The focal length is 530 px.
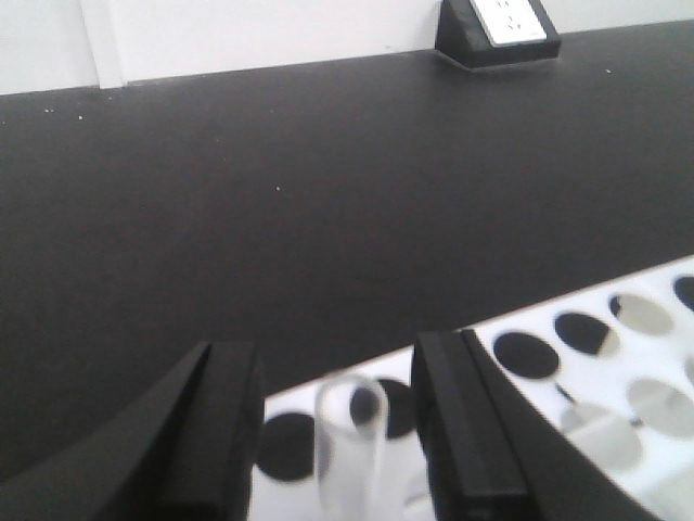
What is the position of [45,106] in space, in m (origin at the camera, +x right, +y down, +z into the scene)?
(-0.302, -0.138, 0.562)

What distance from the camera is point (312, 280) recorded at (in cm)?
36.4

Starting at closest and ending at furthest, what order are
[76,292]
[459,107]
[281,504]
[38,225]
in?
[281,504], [76,292], [38,225], [459,107]

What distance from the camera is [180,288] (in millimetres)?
353

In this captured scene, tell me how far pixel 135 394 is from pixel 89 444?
0.224 meters

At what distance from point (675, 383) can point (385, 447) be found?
106 mm

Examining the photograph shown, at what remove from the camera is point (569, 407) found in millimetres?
177

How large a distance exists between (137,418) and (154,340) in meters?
0.244

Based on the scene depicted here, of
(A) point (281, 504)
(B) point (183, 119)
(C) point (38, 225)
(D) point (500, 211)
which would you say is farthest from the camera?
(B) point (183, 119)

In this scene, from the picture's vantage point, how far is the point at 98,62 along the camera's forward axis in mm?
597

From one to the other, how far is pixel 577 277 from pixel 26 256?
38.2 cm

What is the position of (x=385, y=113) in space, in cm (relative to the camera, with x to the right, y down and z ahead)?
(5.5, -13.7, 58.6)

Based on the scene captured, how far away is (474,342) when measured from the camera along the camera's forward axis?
11.0 centimetres

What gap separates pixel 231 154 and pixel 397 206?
16.8 cm

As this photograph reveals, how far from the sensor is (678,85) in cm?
67.6

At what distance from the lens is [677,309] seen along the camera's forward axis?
0.714ft

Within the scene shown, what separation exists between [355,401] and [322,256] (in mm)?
271

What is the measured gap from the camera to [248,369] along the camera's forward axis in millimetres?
102

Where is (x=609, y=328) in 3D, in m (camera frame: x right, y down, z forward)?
(0.105, 0.034, 0.207)

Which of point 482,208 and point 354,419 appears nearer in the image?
point 354,419

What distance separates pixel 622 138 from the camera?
0.554 metres

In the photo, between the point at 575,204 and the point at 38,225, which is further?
the point at 575,204
